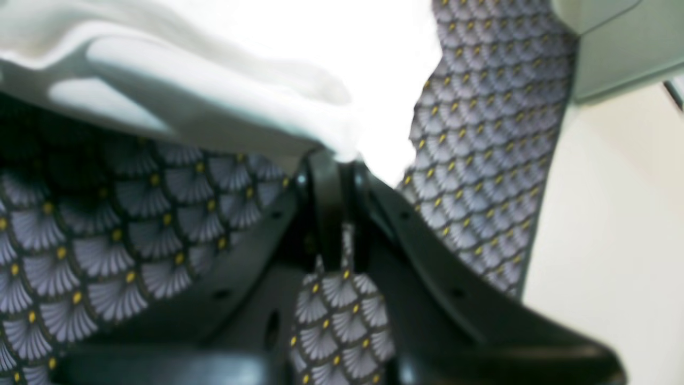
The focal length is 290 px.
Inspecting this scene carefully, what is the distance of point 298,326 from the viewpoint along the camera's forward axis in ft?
0.72

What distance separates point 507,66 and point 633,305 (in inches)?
14.40

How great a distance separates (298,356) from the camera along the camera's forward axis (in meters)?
0.22

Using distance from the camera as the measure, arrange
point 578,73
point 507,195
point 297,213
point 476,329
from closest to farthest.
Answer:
point 476,329
point 297,213
point 507,195
point 578,73

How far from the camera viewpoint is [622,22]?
0.34 m

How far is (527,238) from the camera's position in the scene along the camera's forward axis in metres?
0.32

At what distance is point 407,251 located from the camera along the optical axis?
7.0 cm

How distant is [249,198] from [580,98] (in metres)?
0.41

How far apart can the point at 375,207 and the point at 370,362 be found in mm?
199

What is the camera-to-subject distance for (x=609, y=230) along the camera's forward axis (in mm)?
386

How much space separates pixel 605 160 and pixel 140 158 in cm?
53.7

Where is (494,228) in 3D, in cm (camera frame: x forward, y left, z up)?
(30.0, -15.6, -3.6)

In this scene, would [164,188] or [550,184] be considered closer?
[164,188]

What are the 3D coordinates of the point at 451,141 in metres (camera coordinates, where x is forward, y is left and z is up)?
(0.294, -0.109, 0.052)

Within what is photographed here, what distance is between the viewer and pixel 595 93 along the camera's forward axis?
13.77 inches

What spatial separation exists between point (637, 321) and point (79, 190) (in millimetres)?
626

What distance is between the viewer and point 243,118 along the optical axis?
12.2cm

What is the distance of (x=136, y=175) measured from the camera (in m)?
0.19

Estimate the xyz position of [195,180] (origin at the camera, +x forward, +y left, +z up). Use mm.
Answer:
(204, 103, 9)

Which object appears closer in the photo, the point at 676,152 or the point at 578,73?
the point at 578,73

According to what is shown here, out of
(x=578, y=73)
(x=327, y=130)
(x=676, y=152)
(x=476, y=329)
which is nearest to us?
(x=476, y=329)

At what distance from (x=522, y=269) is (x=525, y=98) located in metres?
0.20
